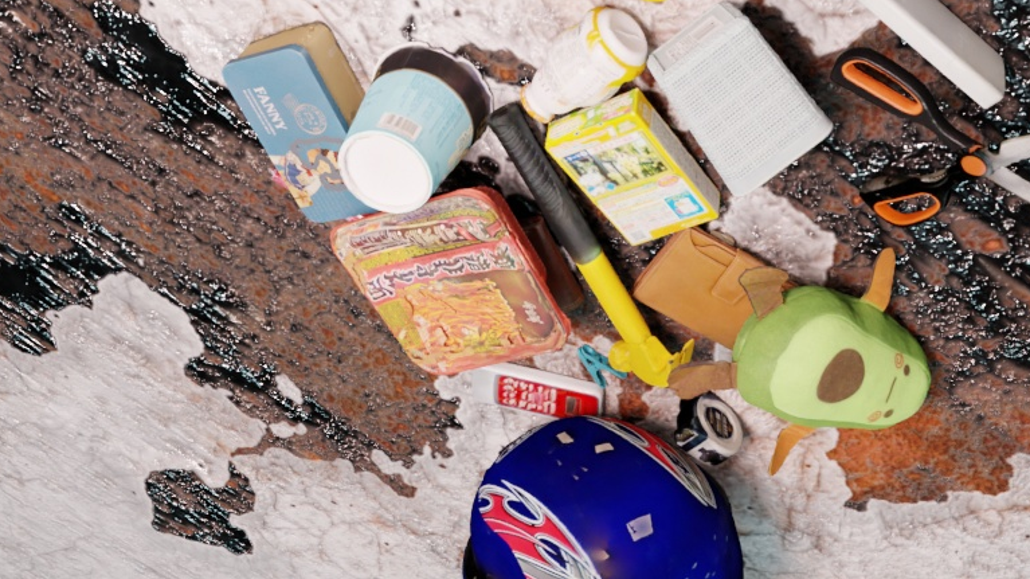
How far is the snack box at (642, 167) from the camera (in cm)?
101.8
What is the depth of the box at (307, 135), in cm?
106.2
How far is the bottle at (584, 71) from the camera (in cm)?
96.6
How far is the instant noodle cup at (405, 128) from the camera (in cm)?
101.1
